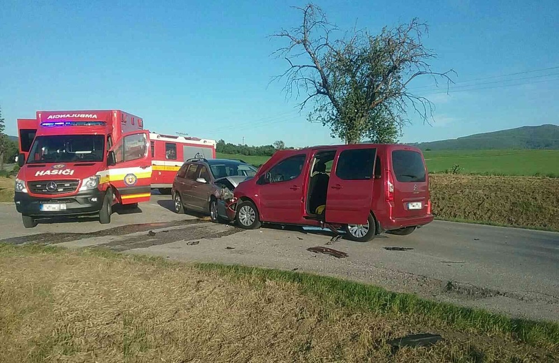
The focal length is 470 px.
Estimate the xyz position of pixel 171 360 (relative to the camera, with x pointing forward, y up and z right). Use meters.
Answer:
(3.83, -1.45, -0.88)

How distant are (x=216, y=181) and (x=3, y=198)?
1232 centimetres

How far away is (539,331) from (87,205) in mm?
10056

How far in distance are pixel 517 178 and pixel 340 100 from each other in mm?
9891

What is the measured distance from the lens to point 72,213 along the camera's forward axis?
37.2 ft

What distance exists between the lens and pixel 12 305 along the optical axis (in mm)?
4883

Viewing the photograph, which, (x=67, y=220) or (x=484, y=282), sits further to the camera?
(x=67, y=220)

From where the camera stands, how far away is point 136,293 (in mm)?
5320

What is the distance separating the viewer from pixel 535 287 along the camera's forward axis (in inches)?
252

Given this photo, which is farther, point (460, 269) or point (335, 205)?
point (335, 205)

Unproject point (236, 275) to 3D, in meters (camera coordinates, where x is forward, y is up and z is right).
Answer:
(6.27, -1.25, -0.58)

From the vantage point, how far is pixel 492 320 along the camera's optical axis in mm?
4676

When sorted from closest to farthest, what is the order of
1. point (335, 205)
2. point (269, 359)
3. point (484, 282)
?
point (269, 359) < point (484, 282) < point (335, 205)

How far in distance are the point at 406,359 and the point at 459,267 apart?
13.5 ft

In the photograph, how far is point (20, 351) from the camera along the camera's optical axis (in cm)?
396

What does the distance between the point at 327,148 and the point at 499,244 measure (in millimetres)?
4074

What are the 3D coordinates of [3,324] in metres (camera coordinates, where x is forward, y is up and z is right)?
(4.42, -1.34, -2.59)

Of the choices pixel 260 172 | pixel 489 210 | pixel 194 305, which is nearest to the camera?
pixel 194 305

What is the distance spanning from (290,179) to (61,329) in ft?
22.6

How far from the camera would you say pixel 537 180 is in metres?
22.1

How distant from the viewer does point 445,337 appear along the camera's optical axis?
4.17 m

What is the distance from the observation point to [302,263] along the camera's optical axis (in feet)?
25.2

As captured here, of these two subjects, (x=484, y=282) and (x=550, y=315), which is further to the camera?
(x=484, y=282)
